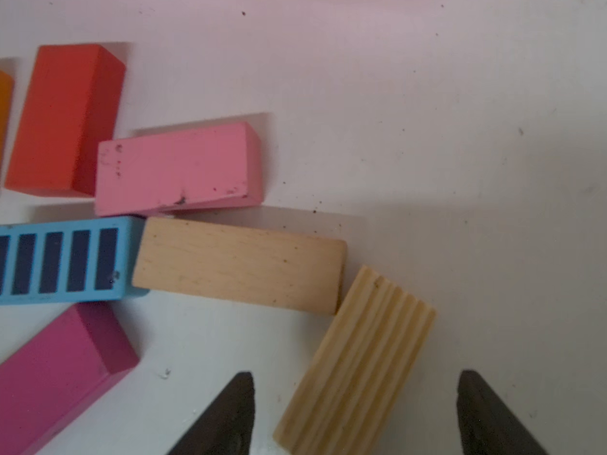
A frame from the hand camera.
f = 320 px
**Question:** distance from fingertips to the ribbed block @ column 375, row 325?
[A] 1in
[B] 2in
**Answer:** [A]

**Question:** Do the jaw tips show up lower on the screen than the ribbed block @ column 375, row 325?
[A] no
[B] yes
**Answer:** [B]

